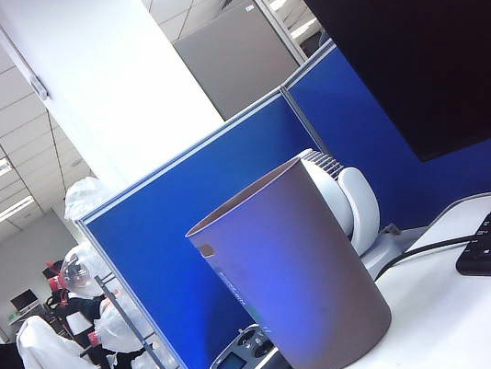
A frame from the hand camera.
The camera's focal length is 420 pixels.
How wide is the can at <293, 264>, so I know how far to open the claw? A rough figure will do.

Probably around 7 inches.

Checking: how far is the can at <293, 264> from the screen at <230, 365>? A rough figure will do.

About 14 inches.

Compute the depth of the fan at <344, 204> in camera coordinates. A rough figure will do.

That's 31 inches.

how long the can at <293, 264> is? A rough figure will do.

Probably 12 inches.

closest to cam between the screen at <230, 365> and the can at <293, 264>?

The can is nearer.

